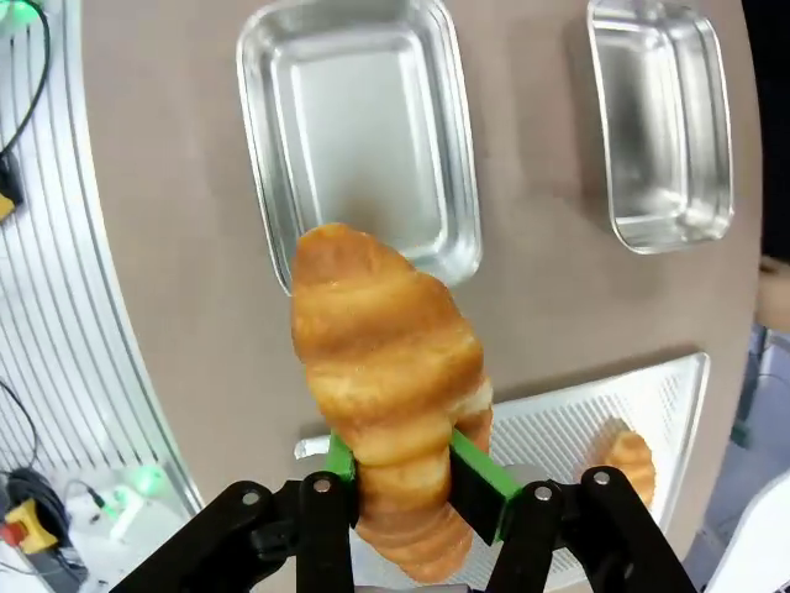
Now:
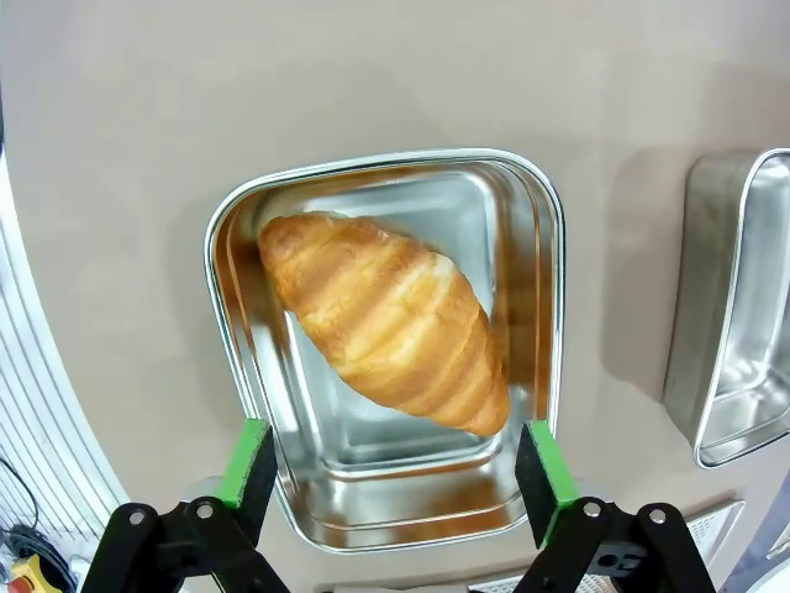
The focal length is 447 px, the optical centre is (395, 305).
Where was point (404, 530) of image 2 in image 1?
hidden
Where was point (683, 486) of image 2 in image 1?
[634, 322]
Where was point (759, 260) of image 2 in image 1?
[651, 107]
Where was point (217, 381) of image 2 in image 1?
[228, 194]
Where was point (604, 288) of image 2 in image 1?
[514, 114]
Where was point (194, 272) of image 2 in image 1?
[220, 110]
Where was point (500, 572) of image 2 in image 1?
hidden
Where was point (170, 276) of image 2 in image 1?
[202, 114]
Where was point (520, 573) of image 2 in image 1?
hidden
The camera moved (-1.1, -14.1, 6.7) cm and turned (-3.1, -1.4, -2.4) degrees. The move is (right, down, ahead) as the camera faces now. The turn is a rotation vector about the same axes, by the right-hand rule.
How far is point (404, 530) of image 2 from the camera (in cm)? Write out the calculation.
In image 1: hidden, so can't triangulate
Depth by eye ≈ 21.2 cm
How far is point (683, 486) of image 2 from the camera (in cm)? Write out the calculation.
In image 1: (634, 322)
Lens distortion: too large to triangulate
Depth by eye ≈ 28.8 cm
